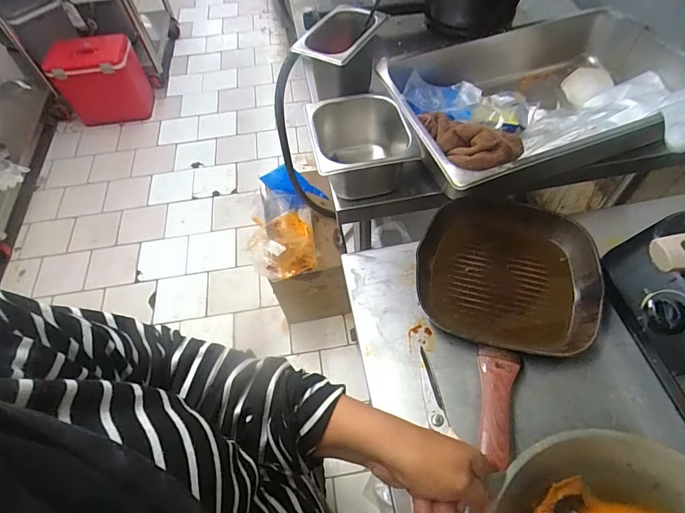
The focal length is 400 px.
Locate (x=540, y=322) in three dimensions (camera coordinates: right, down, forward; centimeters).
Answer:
(27.1, 9.0, 54.0)

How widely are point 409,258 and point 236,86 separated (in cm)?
216.4

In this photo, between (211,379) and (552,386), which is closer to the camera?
(211,379)

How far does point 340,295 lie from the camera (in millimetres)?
1393

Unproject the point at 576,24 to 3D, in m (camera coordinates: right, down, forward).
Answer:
(0.467, -0.461, 0.795)

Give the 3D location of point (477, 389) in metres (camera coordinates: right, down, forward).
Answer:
(0.173, 0.171, 0.508)

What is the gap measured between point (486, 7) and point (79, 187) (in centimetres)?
205.4

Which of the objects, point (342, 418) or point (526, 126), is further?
point (526, 126)

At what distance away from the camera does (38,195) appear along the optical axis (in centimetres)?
208.6

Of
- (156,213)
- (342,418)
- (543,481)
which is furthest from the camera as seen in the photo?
(156,213)

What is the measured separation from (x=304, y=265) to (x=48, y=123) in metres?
1.965

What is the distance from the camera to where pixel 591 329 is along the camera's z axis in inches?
19.89

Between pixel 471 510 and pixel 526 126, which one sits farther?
pixel 526 126

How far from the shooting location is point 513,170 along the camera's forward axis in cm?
58.1

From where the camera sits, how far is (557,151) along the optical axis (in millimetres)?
584

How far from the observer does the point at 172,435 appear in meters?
0.225

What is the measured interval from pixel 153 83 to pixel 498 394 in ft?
8.785

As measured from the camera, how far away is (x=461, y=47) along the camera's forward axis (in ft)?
2.464

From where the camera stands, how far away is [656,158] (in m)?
0.700

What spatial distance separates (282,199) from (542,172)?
3.301 ft

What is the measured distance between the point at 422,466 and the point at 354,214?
467mm

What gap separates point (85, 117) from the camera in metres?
2.178

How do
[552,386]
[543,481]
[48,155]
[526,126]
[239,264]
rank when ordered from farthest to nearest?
[48,155] → [239,264] → [526,126] → [552,386] → [543,481]
